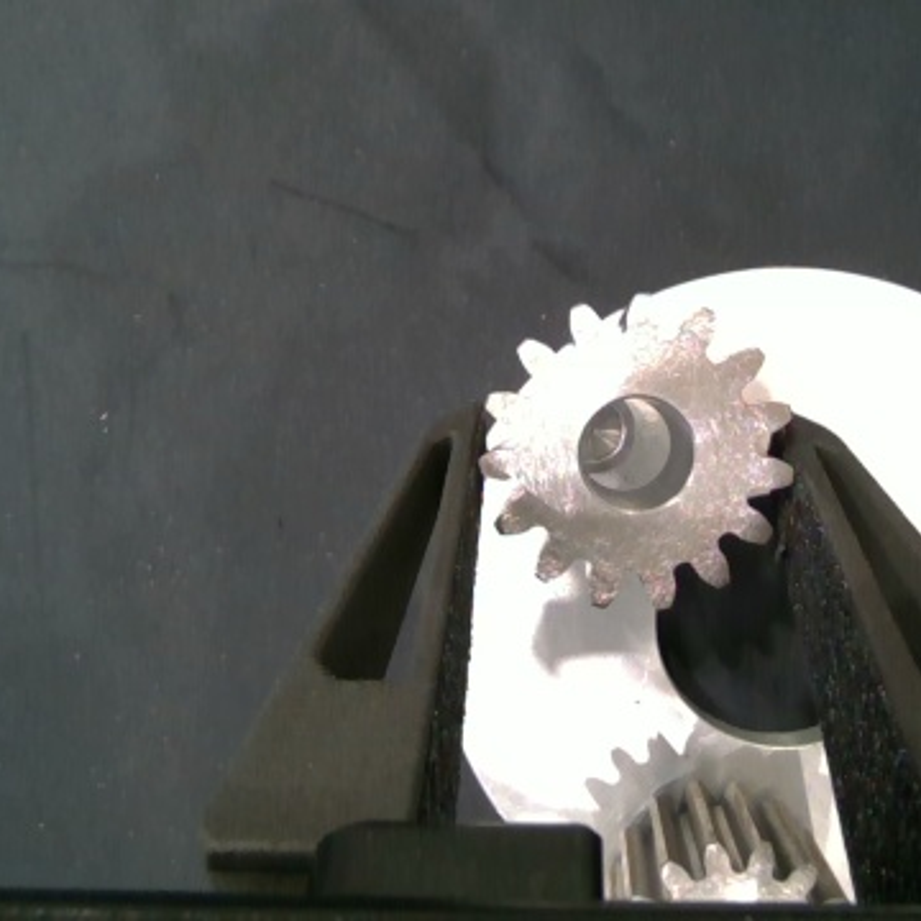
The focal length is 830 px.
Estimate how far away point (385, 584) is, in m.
0.09
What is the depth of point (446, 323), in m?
0.17
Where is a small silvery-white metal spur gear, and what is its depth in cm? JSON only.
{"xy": [612, 448], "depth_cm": 11.0}
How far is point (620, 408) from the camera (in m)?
0.11
